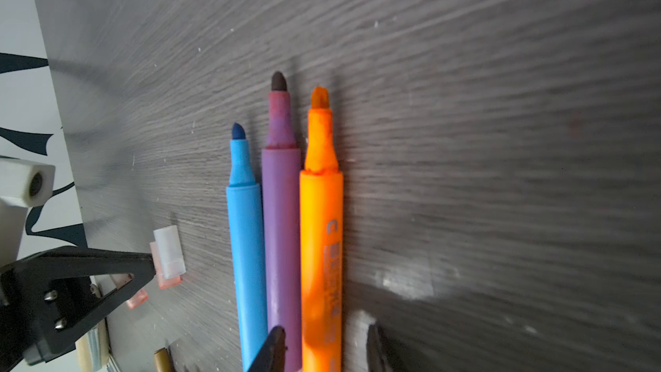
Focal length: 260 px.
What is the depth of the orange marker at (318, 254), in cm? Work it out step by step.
Real span ≈ 1.4 cm
Opposite edges: (301, 254), (340, 254)
Span in the image = 340 - 301 = 39 px
Depth = focal length × real span / span in the image = 260 × 1.4 / 39 = 9.3 cm
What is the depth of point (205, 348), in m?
0.205
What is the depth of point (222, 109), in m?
0.137
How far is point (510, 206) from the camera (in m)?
0.063
